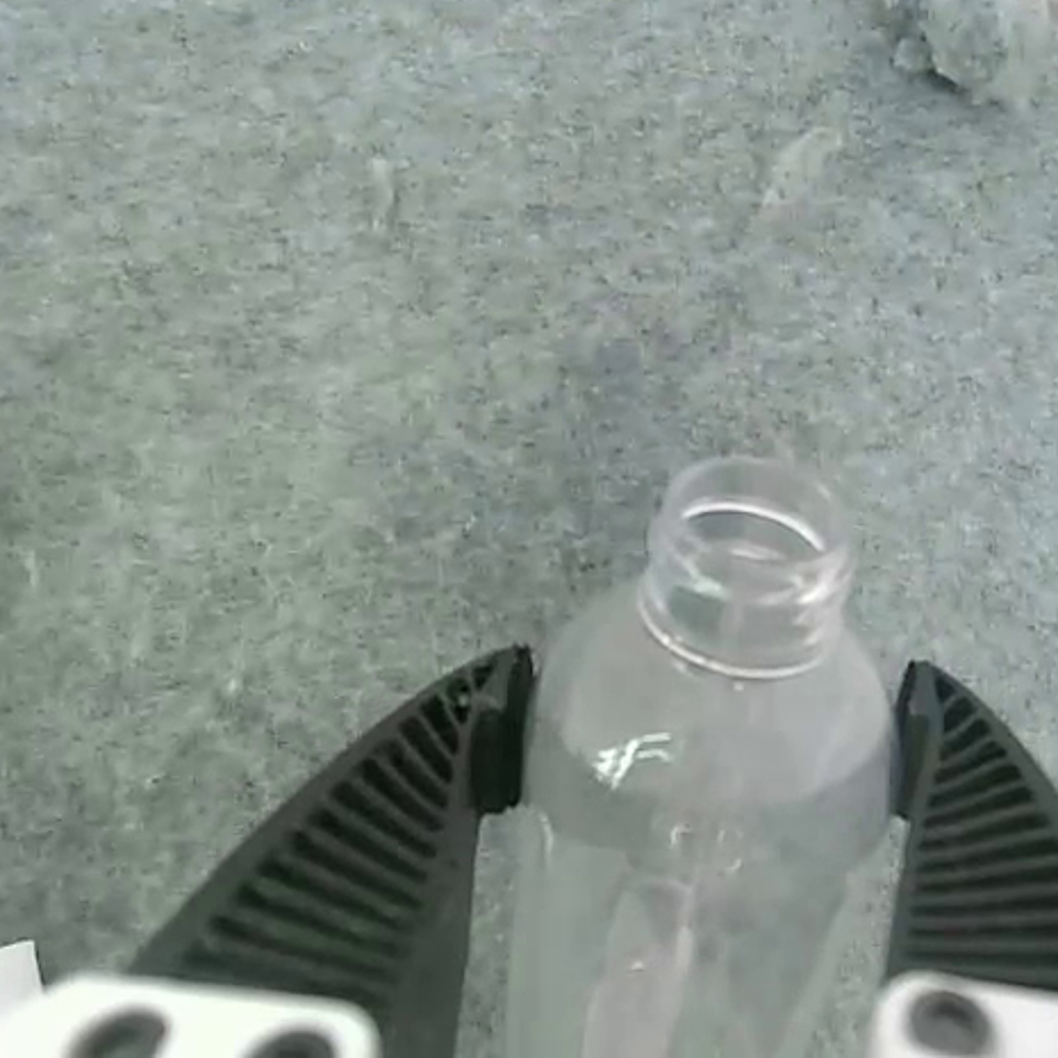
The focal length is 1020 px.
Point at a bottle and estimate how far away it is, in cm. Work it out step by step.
Position in the image: (708, 772)
Edge pixels: (529, 752), (891, 770)
Span in the image = sqrt((891 - 529)^2 + (770 - 752)^2) = 362 px
Actual span ≈ 4.5 cm
Distance = focal length * actual span / span in the image = 1020 * 4.5 / 362 = 12.7 cm
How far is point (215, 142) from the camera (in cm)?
31.5
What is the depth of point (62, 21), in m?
0.322
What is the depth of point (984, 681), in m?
0.302
